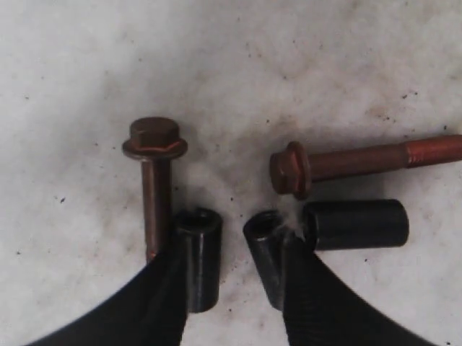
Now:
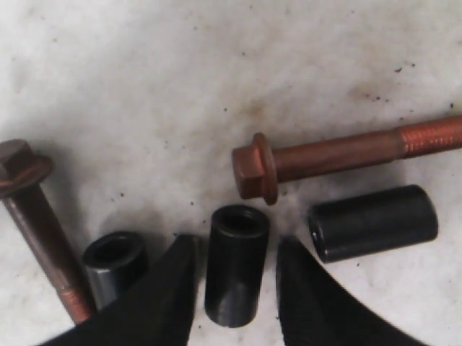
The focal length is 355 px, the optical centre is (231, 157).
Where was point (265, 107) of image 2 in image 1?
[298, 120]
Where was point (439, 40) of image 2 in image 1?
[436, 75]
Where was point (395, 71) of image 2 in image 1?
[402, 97]
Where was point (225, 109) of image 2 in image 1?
[267, 121]
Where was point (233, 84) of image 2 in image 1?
[275, 101]
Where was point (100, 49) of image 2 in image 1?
[174, 68]
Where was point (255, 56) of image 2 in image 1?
[294, 80]
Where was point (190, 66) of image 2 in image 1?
[243, 85]
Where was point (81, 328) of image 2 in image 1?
on the gripper
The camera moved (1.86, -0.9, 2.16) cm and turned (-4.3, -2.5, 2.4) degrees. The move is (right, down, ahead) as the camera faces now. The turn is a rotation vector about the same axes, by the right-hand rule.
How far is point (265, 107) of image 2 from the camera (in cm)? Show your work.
Match in image 1: (298, 120)
Lens distortion: small
Without the rotation = (298, 120) rotated by (4.3, 2.5, -2.4) degrees = (313, 89)
Disparity in x = 313 − 265 = 48 px
Pixels from centre = 313 − 231 = 82 px
Depth = (focal length × move right − pixels from centre × move ahead) ÷ disparity = (355 × 1.86 − 82 × 2.16) ÷ 48 = (660.3 − 177.12) ÷ 48 = 483.18 ÷ 48 = 10.1 cm
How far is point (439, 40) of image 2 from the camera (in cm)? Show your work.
Match in image 1: (436, 75)
Lens distortion: small
Without the rotation = (436, 75) rotated by (4.3, 2.5, -2.4) degrees = (458, 34)
Disparity in x = 458 − 439 = 19 px
Pixels from centre = 458 − 231 = 227 px
Depth = (focal length × move right − pixels from centre × move ahead) ÷ disparity = (355 × 1.86 − 227 × 2.16) ÷ 19 = (660.3 − 490.32) ÷ 19 = 169.98 ÷ 19 = 8.9 cm
